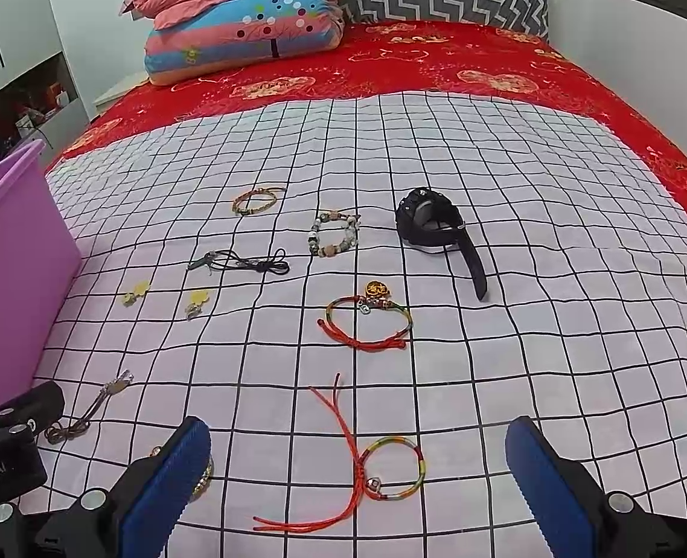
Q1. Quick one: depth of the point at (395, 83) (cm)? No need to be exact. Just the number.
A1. 79

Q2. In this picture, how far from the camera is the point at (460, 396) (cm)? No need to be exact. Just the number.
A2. 27

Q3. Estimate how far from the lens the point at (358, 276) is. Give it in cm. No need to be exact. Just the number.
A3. 36

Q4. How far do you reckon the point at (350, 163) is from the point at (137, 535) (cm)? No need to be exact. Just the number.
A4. 51

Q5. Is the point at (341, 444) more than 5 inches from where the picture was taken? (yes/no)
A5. Yes

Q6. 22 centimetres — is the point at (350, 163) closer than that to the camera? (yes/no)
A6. No

